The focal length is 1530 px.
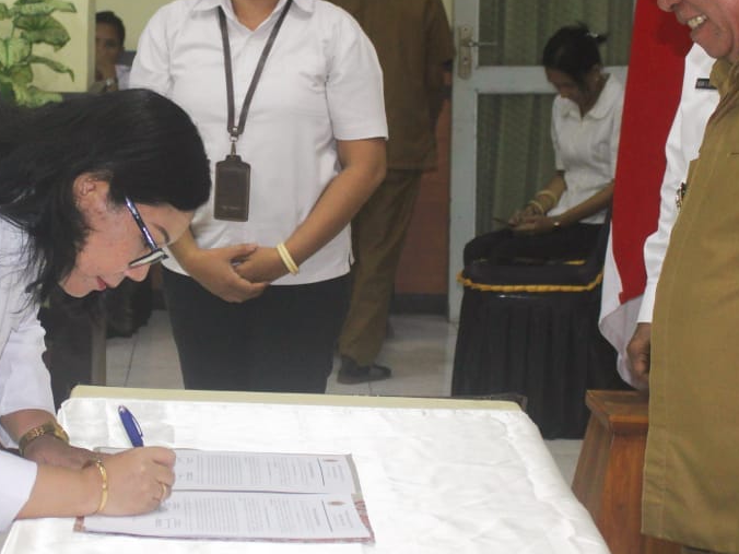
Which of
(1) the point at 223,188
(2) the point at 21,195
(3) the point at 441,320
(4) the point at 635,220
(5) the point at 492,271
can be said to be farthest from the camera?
(3) the point at 441,320

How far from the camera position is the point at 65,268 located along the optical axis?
157cm

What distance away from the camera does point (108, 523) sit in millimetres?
1689

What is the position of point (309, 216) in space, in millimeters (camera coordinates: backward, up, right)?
(-2880, 113, -112)

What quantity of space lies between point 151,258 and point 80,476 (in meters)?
0.25

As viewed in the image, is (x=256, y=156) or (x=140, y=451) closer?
(x=140, y=451)

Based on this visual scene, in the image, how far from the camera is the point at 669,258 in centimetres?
204

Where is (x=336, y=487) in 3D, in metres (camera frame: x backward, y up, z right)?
(-1.88, -0.26, -0.04)

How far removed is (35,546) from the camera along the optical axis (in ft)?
5.37

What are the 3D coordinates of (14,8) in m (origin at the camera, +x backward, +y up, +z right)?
(-4.00, 0.71, -0.93)

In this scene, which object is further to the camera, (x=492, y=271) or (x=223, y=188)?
(x=492, y=271)

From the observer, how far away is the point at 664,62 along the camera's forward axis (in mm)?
3468

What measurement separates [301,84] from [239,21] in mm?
178

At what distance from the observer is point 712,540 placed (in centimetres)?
195

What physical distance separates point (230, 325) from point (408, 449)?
89 cm

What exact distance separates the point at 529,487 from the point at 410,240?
4873 mm

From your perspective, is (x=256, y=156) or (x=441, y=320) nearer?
(x=256, y=156)

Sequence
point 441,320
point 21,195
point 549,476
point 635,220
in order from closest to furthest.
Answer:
1. point 21,195
2. point 549,476
3. point 635,220
4. point 441,320

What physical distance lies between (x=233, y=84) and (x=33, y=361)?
1.13 m

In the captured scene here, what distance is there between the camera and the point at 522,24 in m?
6.45

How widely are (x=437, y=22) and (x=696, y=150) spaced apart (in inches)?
134

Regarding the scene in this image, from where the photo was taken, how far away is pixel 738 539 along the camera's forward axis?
191cm

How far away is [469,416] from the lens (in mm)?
2281
